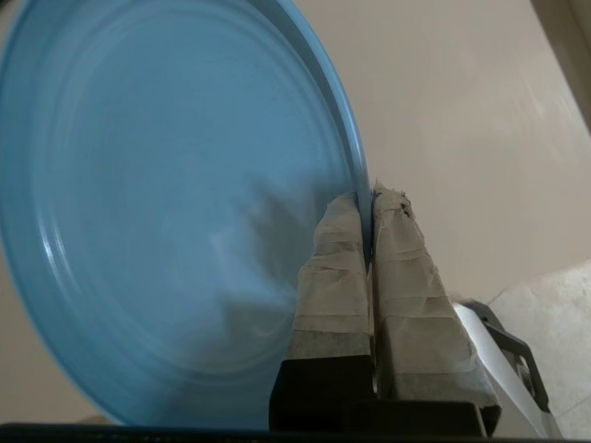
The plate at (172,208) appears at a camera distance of 19.3 centimeters.
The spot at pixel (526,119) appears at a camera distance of 15.5 centimeters.
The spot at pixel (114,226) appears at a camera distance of 20.5 centimeters.
